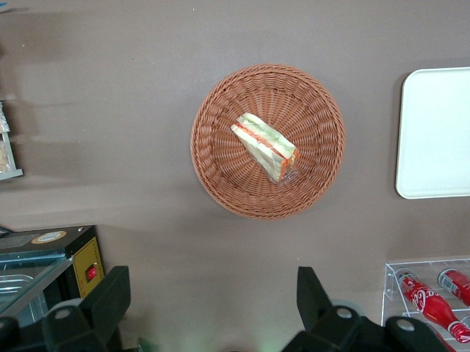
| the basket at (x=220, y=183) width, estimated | 29 centimeters |
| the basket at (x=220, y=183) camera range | 58 centimeters |
